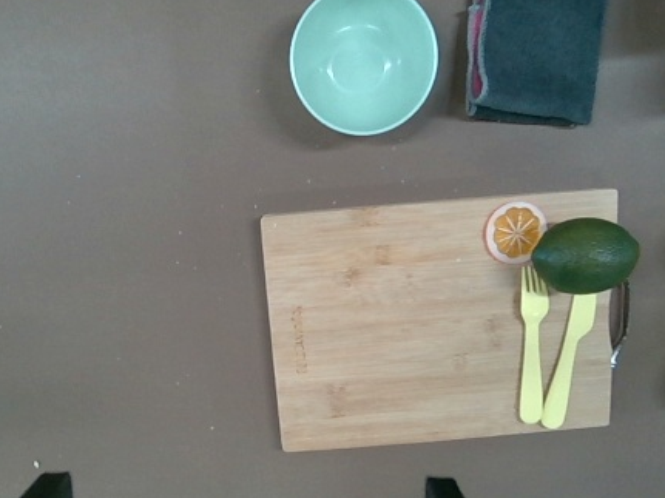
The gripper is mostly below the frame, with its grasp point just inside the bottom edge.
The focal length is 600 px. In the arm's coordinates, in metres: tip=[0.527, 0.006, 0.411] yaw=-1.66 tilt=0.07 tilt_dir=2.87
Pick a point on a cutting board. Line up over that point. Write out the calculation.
Cutting board: at (398, 326)
Going straight down, the gripper lands at: (283, 258)
Offset right in the image ≈ 0.109 m
Offset up in the image ≈ -0.068 m
Image right, in the arm's axes = (cos(yaw), sin(yaw)) = (cos(-1.66), sin(-1.66)) = (-0.089, -0.996)
Image up, in the arm's axes = (-sin(yaw), cos(yaw)) = (0.996, -0.089)
Move = offset right × image right + offset up × image up = 0.109 × (-0.089, -0.996) + (-0.068) × (0.996, -0.089) = (-0.077, -0.103) m
New position = tip + move = (0.527, 0.006) + (-0.077, -0.103) = (0.450, -0.097) m
Distance to move = √((-0.077)² + (-0.103)²) = 0.129 m
Already lined up (within 0.02 m)? 0.129 ≥ 0.02, so no
